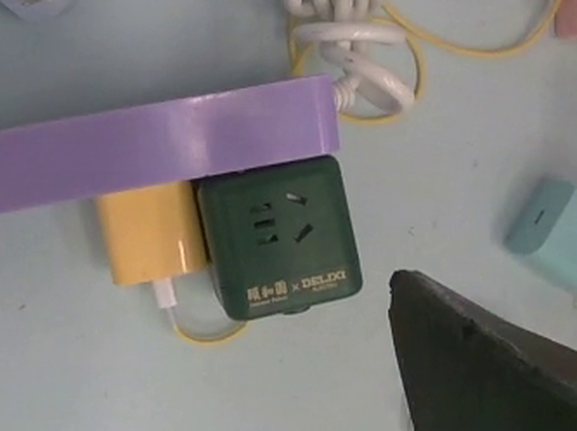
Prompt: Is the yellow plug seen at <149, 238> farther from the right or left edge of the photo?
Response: right

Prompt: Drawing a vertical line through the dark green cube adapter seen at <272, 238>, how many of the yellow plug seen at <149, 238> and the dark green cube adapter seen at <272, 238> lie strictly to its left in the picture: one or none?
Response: one

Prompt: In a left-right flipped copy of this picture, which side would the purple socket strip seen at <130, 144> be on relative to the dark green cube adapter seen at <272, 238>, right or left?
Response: right

